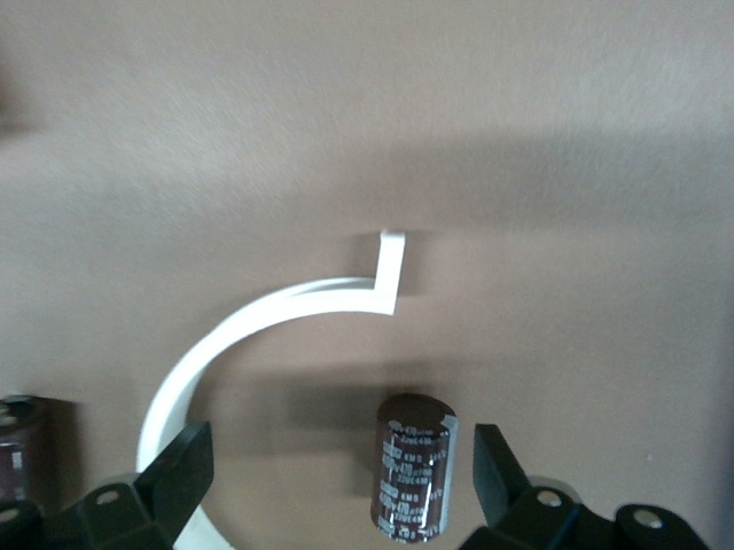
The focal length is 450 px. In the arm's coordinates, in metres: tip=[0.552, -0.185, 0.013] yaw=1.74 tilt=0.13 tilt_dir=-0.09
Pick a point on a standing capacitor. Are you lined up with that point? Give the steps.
Standing capacitor: at (415, 476)
Spot straight below the gripper: (347, 420)
Error right in the picture ≈ 0.026 m
Error up in the picture ≈ -0.004 m
Picture right, in the arm's axes = (cos(yaw), sin(yaw)) = (cos(1.74), sin(1.74)) = (-0.168, 0.986)
Picture up, in the arm's axes = (-sin(yaw), cos(yaw)) = (-0.986, -0.168)
Move = error right * picture right + error up * picture up = 0.026 * (-0.168, 0.986) + (-0.004) * (-0.986, -0.168) = (0.000, 0.026) m
Goal = tip + move = (0.552, -0.185) + (0.000, 0.026) = (0.552, -0.159) m
Distance to move = sqrt(0.000^2 + 0.026^2) = 0.026 m
Lined up (within 0.02 m)? 0.026 >= 0.02, so no
